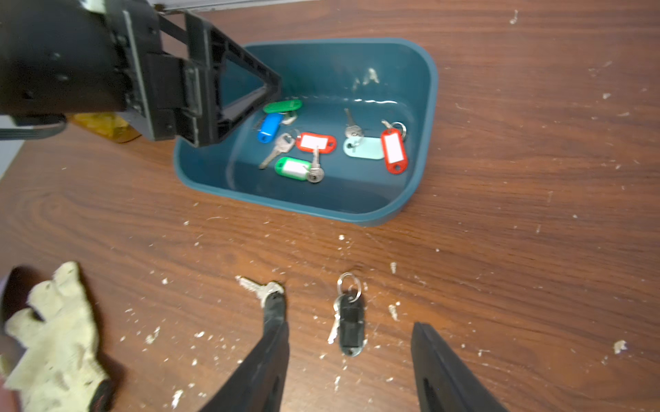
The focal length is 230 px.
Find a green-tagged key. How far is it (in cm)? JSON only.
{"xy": [292, 168], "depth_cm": 27.3}
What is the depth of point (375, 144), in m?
0.26
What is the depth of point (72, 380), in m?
0.26
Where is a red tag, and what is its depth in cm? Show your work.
Location: (390, 138)
Edges: (390, 129), (399, 173)
Apparent span = sqrt((399 - 390)^2 + (173 - 129)^2) = 45 px
Actual span ≈ 4.8 cm
Depth = focal length * actual span / apparent span = 230 * 4.8 / 45 = 24.5 cm
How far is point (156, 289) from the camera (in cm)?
27.9
